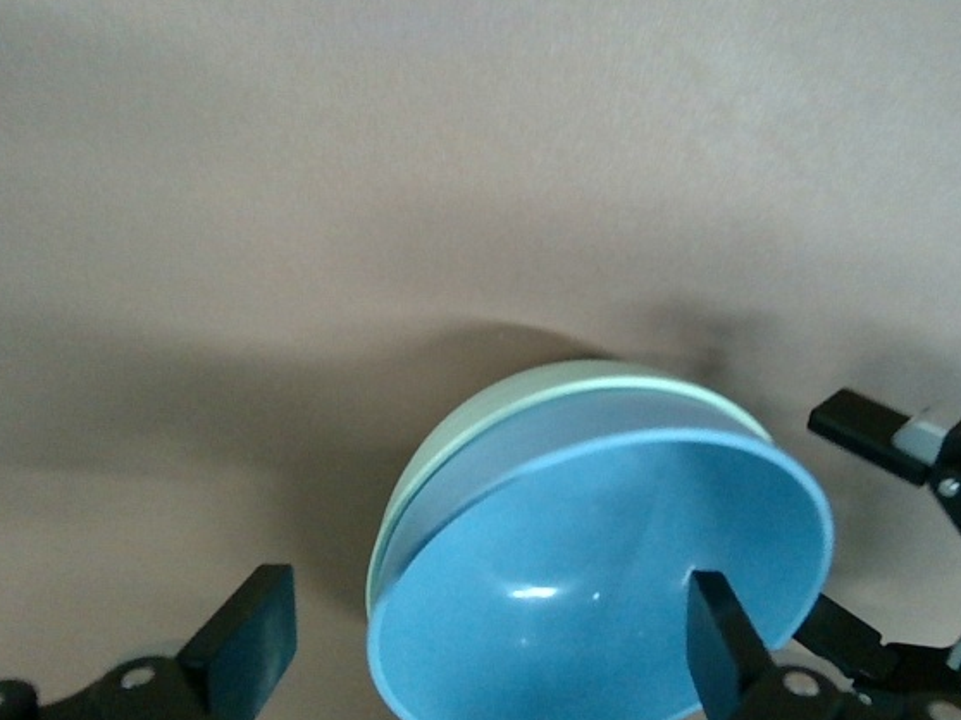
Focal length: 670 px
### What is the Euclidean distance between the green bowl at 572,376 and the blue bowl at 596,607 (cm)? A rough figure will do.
11 cm

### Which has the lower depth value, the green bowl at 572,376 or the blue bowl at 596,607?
The green bowl

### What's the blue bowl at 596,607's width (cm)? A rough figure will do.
12 cm

